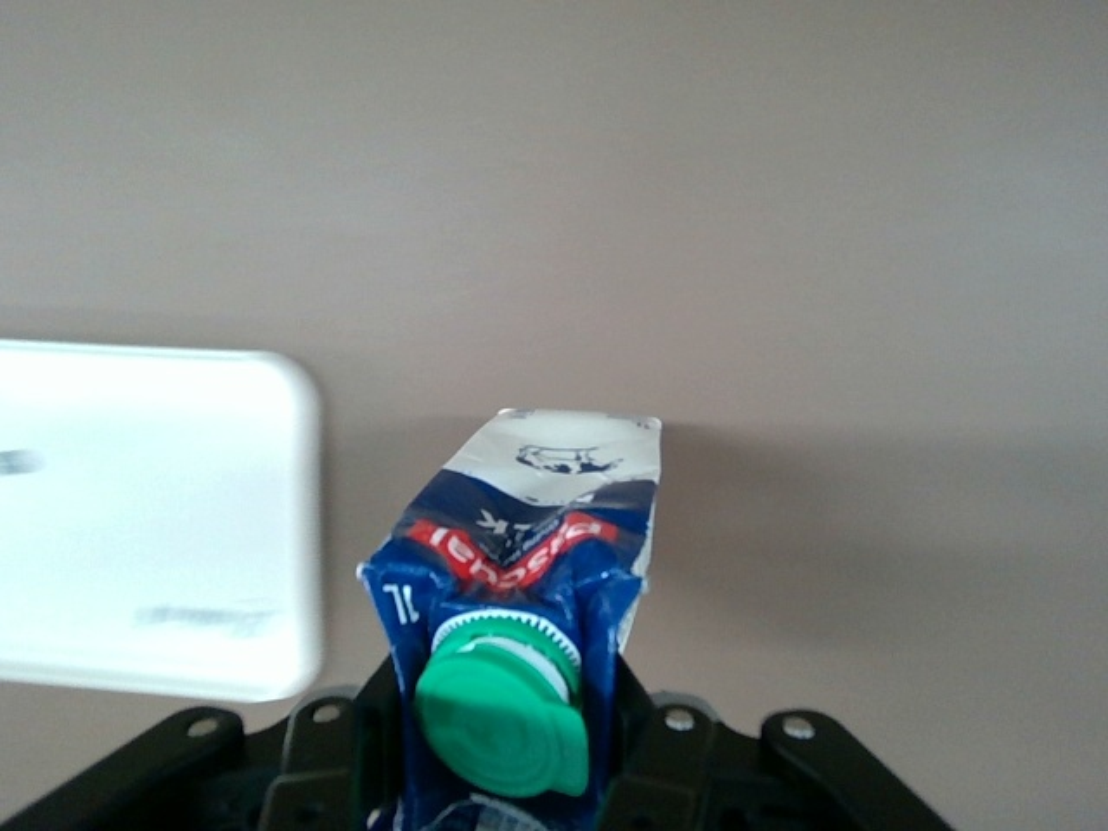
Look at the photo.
Let me know whether the green cap near (497, 688) exceeds 0.64 inches in width. Reply YES or NO. YES
